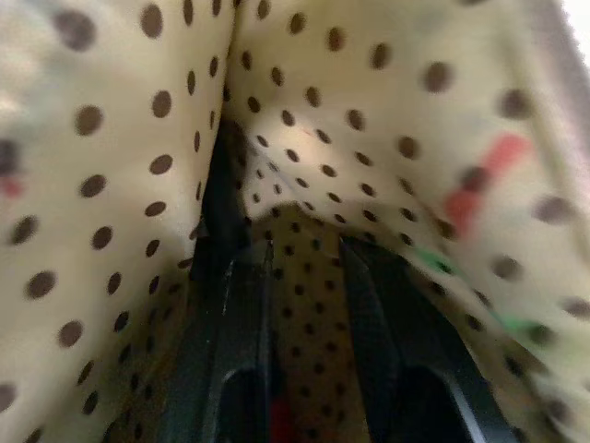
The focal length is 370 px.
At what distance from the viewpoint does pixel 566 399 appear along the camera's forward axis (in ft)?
0.20

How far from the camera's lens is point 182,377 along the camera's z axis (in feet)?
0.19

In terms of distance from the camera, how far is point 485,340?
72 mm

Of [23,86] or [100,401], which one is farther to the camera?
[100,401]

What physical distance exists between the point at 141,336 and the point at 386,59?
72 millimetres

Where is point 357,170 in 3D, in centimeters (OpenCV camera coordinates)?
(1.4, -1.1, 7.6)

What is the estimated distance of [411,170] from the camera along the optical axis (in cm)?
6.5

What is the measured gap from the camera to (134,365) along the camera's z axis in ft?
0.26

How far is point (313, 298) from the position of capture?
4.22 inches

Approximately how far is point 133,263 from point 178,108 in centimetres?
3.0

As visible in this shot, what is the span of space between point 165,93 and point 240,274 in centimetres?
3.7

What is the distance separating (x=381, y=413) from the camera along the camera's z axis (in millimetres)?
68

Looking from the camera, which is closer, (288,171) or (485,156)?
(485,156)

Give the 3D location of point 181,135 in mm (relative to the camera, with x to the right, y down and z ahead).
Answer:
(-20, -16, 67)

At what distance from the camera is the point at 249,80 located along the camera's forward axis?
7.9cm

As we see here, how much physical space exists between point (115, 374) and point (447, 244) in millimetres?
72

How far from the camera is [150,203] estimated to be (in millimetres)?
69

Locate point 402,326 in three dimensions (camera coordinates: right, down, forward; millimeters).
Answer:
(20, 19, 65)

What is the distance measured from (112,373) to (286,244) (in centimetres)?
5.5
